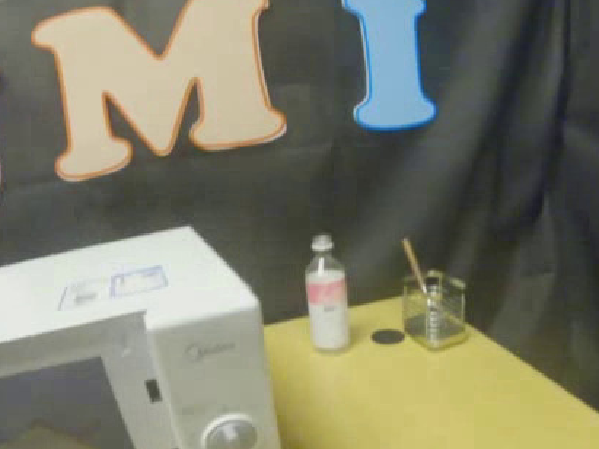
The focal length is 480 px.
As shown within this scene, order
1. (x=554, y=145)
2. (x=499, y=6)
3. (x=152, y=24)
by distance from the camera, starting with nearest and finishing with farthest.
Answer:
(x=152, y=24), (x=499, y=6), (x=554, y=145)

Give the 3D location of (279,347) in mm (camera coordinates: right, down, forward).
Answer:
(-32, 220, 712)

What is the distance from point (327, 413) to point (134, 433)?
28.0 cm

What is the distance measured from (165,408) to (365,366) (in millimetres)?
377

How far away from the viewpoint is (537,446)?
1.349 feet

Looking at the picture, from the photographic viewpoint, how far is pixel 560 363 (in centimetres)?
93.0

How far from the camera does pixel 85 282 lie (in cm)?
38.0

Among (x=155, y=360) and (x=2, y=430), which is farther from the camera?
(x=2, y=430)

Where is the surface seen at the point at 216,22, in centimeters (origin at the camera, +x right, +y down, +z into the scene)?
(-12.2, -36.2, 65.3)

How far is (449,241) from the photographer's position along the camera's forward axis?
852 millimetres

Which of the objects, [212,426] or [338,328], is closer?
[212,426]

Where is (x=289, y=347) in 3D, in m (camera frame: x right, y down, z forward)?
(-0.016, 0.219, 0.709)

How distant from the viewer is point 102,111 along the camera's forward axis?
2.108ft

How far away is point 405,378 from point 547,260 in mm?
528

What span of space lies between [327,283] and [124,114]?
16.48 inches

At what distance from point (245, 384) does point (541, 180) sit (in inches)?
31.50

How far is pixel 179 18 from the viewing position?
63.7 centimetres

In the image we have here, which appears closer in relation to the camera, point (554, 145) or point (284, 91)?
point (284, 91)

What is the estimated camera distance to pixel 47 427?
1.307 feet

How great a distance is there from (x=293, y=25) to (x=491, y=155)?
44.5cm

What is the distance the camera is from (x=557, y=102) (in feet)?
2.651

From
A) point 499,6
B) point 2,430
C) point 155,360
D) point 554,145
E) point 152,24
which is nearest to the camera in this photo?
point 155,360

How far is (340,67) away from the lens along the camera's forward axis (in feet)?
2.366
